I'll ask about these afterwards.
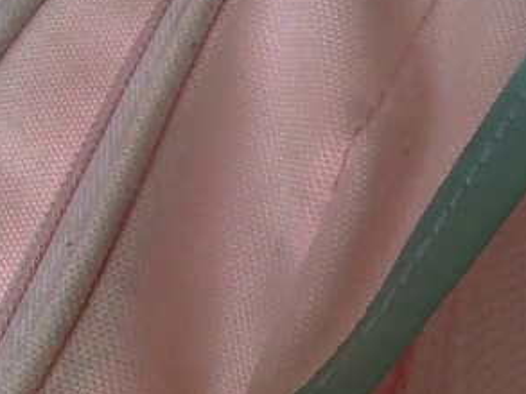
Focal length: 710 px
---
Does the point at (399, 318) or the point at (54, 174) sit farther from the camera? The point at (54, 174)
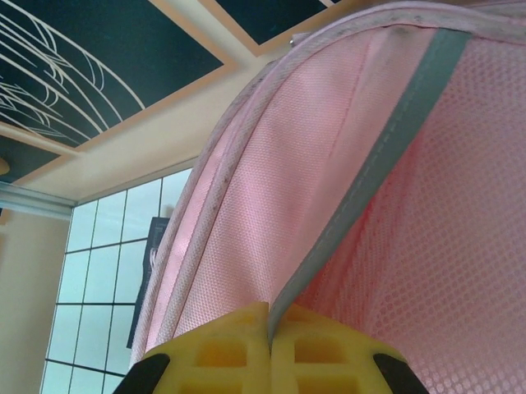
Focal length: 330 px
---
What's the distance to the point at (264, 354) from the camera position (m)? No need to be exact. Approximately 0.06 m
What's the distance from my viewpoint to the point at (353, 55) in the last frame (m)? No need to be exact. Approximately 0.11 m
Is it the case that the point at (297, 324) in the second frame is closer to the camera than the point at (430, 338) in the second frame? Yep
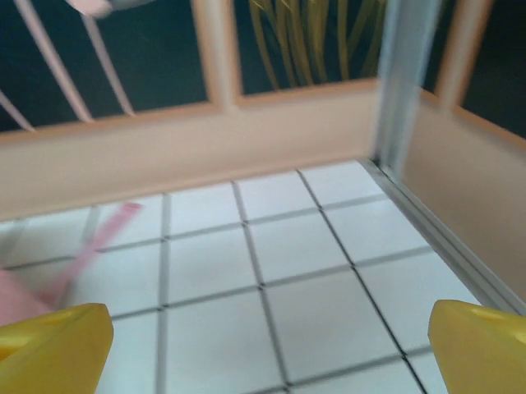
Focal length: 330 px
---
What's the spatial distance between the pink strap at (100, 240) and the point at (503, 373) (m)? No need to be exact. Approximately 0.42 m
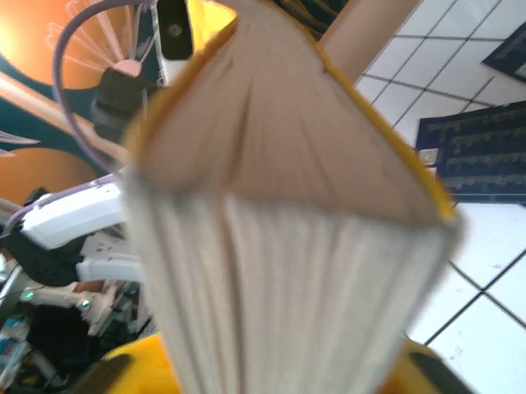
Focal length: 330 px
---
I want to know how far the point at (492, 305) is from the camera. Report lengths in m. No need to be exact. Approximately 0.33 m
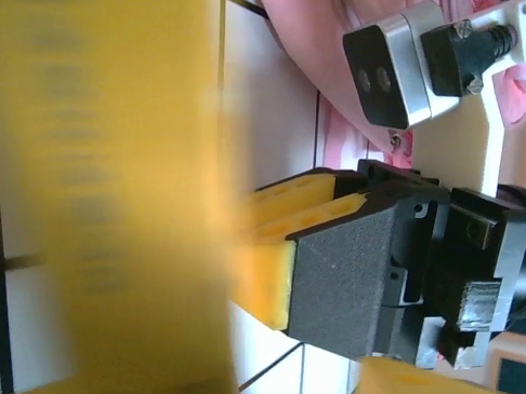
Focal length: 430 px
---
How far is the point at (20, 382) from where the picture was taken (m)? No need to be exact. Approximately 0.13 m
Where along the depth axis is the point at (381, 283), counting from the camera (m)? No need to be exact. Approximately 0.15 m
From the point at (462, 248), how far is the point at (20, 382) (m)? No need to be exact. Approximately 0.15 m
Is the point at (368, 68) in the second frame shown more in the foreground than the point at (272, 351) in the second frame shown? Nope
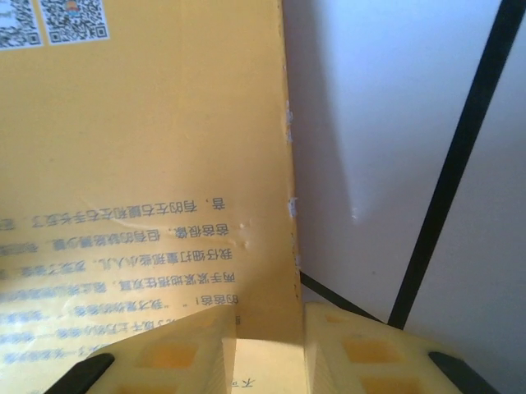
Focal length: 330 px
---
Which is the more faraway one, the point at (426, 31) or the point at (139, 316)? The point at (139, 316)
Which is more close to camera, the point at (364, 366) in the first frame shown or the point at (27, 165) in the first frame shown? The point at (364, 366) in the first frame shown
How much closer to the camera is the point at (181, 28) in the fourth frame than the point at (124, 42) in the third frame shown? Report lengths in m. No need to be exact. 0.15 m
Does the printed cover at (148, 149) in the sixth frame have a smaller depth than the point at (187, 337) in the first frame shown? Yep
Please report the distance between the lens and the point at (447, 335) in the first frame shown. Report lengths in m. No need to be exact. Approximately 0.09 m
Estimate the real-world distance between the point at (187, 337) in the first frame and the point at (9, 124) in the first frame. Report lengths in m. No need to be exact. Approximately 0.05 m
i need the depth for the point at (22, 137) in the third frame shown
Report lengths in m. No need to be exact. Approximately 0.42 m
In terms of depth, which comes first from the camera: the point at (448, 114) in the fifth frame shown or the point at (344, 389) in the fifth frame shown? The point at (448, 114) in the fifth frame shown
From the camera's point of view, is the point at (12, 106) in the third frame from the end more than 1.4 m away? Nope
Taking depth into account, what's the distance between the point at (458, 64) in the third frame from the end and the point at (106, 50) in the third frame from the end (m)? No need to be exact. Approximately 0.64 m
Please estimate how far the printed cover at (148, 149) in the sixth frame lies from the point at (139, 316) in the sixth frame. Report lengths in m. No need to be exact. Approximately 0.05 m
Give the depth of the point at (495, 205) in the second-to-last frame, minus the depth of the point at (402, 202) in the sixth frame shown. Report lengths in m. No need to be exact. 0.07 m
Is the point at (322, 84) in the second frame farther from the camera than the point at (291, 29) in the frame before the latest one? Nope
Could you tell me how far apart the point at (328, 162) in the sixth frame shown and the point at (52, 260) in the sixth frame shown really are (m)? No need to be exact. Approximately 0.08 m
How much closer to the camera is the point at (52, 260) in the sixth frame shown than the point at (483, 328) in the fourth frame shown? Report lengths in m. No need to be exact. 0.24 m
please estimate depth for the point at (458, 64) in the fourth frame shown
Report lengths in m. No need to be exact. Approximately 0.52 m
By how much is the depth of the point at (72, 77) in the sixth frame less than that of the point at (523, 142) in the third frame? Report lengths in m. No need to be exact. 0.24 m
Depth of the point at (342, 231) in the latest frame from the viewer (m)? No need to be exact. Approximately 0.09 m
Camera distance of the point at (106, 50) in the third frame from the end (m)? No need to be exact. Approximately 0.63 m
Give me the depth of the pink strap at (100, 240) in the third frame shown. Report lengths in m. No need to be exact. Approximately 0.40 m
